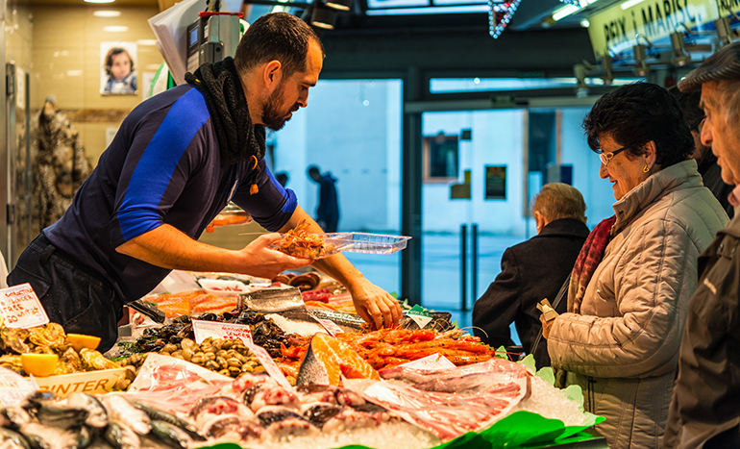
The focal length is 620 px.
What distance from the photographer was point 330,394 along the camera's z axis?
4.37 ft

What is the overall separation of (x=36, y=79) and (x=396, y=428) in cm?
558

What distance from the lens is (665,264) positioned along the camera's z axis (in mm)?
2008

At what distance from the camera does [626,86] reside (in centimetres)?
229

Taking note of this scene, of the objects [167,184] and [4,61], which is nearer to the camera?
[167,184]

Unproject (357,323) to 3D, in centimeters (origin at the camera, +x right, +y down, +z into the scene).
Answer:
(-5, 40, 251)

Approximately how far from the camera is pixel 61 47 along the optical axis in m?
5.65

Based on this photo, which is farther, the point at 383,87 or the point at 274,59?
the point at 383,87

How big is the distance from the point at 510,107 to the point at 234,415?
269 inches

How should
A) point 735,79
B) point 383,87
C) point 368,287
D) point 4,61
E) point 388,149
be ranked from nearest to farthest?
point 735,79, point 368,287, point 4,61, point 388,149, point 383,87

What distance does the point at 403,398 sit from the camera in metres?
1.41

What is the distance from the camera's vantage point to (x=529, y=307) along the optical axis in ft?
10.7

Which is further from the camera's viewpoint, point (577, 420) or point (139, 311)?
point (139, 311)

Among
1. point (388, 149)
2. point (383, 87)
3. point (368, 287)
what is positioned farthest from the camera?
point (383, 87)

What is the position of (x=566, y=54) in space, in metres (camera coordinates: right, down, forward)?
(2.65, -2.29, 8.30)

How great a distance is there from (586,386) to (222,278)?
229 cm

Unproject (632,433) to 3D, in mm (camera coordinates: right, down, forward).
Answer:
(901, 715, 2113)

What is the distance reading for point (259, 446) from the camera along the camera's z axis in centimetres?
115

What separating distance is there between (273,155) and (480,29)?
146 inches

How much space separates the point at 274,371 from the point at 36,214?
5.01m

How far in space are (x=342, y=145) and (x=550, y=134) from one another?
5.45 meters

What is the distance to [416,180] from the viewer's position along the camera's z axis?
332 inches

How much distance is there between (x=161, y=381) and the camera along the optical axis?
148 cm
